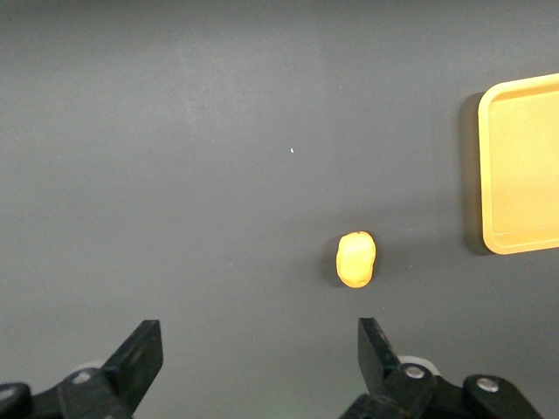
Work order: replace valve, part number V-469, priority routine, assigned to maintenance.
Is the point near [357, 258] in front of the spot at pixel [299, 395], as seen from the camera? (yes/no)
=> yes
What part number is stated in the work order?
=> V-469
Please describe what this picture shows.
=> The picture shows a small, lumpy yellow object on a plain grey surface, with part of a yellow tray at the right and two black gripper fingers at the bottom.
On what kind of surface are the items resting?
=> A plain grey surface
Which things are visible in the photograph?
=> A lumpy yellow object, a yellow tray, black gripper fingers
